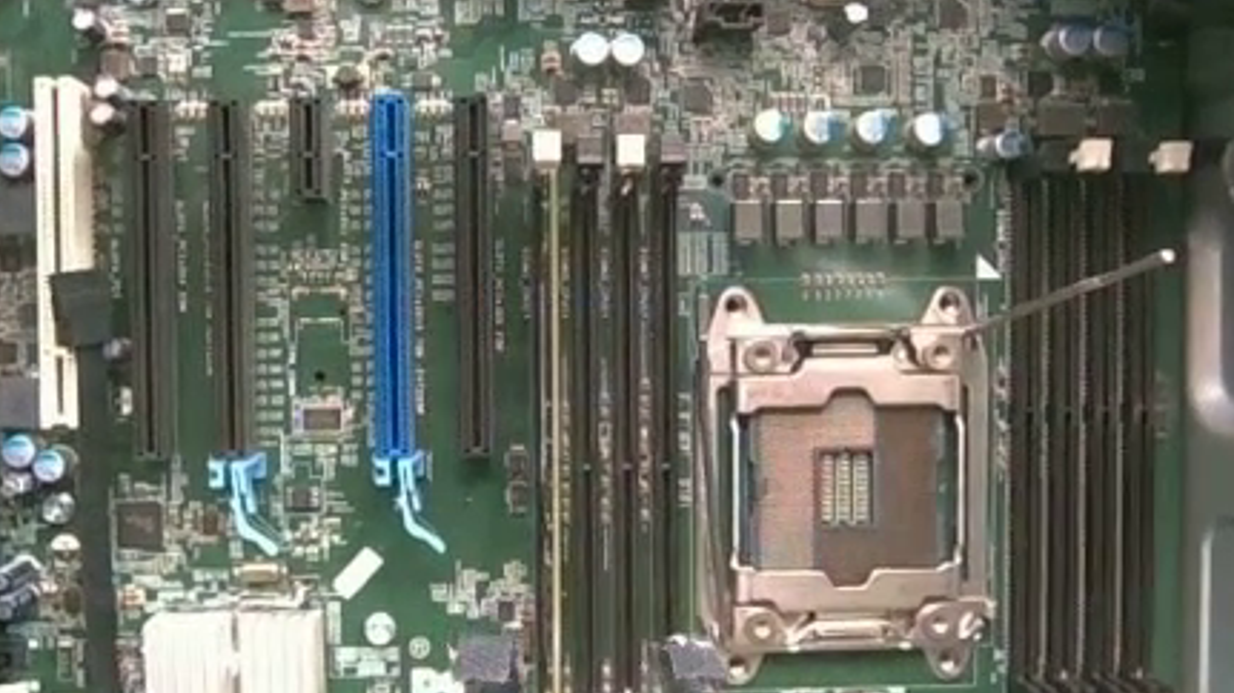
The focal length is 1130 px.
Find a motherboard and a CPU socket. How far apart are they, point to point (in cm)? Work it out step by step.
Motherboard: pixel (559, 267), depth ≈ 28.9 cm
CPU socket: pixel (840, 433), depth ≈ 29.2 cm
Offset across the image ≈ 8.5 cm
Depth offset = 29.2 − 28.9 = 0.3 cm
Straight-line distance = √(offset across the image² + depth offset²) = √(8.5² + 0.3²) = 8.5 cm
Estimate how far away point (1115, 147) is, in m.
0.278
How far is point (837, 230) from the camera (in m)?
0.289
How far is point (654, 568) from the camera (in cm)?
29.2
